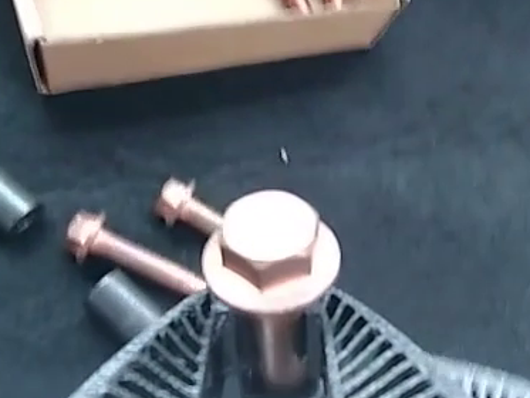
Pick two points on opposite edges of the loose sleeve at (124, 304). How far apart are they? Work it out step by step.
Actual size ~ 1.6 cm
Edges: (107, 324), (138, 289)
Size in pixels = sqrt((138 - 107)**2 + (324 - 289)**2) = 47 px
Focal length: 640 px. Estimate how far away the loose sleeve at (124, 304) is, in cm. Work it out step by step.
Distance from the camera = focal length * actual size / size in pixels = 640 * 1.6 / 47 = 21.8 cm
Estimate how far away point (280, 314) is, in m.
0.10
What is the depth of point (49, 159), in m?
0.24
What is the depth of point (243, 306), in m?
0.10
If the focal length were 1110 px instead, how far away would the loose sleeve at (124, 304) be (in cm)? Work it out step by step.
Distance from the camera = focal length * actual size / size in pixels = 1110 * 1.6 / 47 = 37.8 cm
